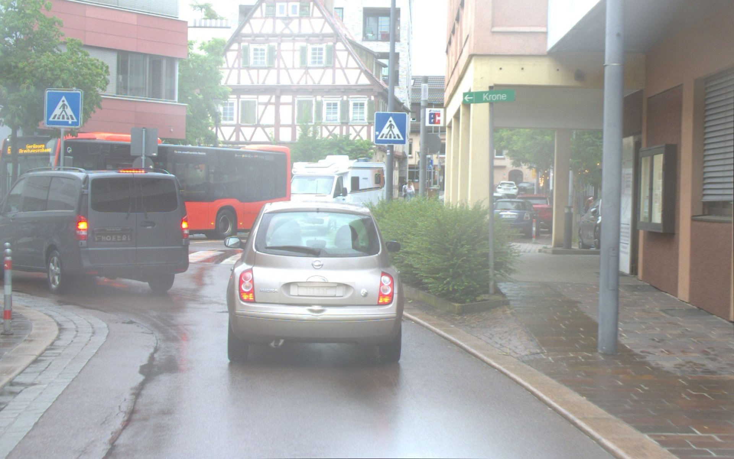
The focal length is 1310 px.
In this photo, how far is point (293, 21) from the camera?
230ft

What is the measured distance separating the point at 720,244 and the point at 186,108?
3286cm

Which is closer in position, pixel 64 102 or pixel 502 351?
pixel 502 351

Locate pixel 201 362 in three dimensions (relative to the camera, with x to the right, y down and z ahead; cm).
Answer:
(-152, 128, 1223)

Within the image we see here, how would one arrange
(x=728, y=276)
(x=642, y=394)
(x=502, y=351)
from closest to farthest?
(x=642, y=394)
(x=502, y=351)
(x=728, y=276)

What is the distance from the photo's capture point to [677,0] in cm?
1468

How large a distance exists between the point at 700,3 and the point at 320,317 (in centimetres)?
623

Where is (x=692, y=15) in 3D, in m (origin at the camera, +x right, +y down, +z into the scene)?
(3.98, -2.52, 15.91)

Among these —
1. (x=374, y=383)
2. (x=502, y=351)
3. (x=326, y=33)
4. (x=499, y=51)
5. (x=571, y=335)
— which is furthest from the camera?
(x=326, y=33)

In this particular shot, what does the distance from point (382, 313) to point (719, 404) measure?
321 centimetres

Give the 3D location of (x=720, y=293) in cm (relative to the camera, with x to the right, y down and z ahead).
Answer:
(433, 83, 1592)

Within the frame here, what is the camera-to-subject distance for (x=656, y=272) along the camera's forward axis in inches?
790

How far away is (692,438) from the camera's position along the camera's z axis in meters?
8.44

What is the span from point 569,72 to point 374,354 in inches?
376

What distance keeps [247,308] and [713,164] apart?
7588 millimetres

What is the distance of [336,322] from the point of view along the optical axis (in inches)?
459

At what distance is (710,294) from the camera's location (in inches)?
644

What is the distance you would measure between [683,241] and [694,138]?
1.46 metres

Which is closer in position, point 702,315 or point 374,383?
point 374,383

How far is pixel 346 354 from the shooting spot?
38.4 ft

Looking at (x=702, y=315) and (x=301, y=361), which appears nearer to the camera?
(x=301, y=361)

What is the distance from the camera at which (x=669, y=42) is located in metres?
18.6

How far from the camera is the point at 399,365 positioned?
11939 mm
